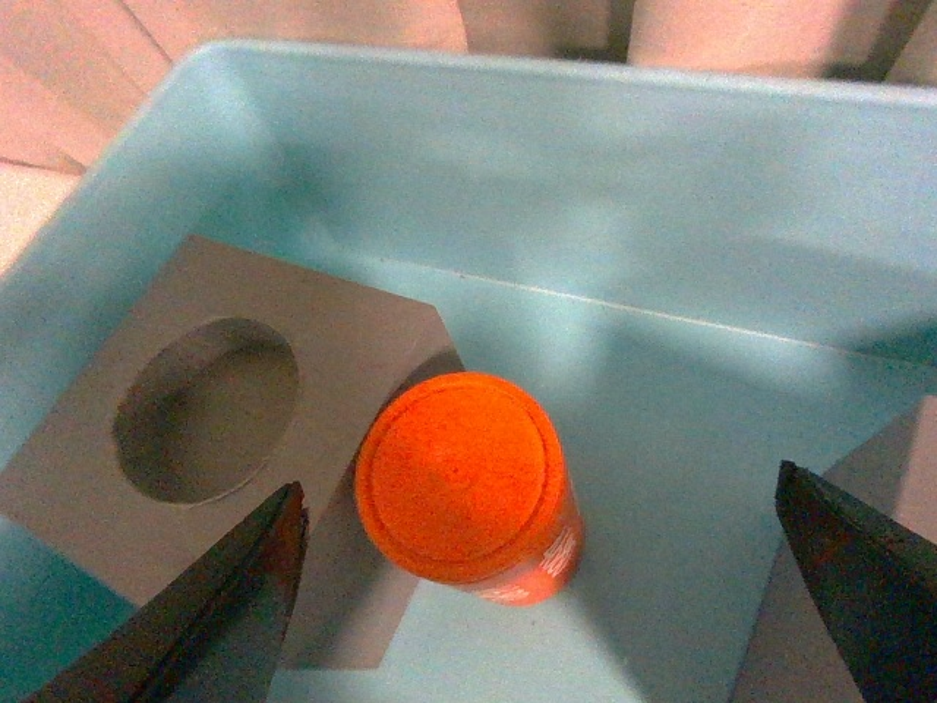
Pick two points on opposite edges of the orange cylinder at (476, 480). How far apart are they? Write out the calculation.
Physical span ~ 4.6 cm
Opposite edges: (443, 583), (509, 383)
Span in pixels = sqrt((509 - 443)**2 + (583 - 383)**2) = 211 px
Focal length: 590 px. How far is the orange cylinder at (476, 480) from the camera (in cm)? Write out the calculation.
Depth = focal length * physical span / span in pixels = 590 * 4.6 / 211 = 12.9 cm
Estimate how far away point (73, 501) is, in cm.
14.8
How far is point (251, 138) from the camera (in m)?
0.21
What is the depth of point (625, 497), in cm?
20.7
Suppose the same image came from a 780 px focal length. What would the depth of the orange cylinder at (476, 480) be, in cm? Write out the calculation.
Depth = focal length * physical span / span in pixels = 780 * 4.6 / 211 = 17.0 cm
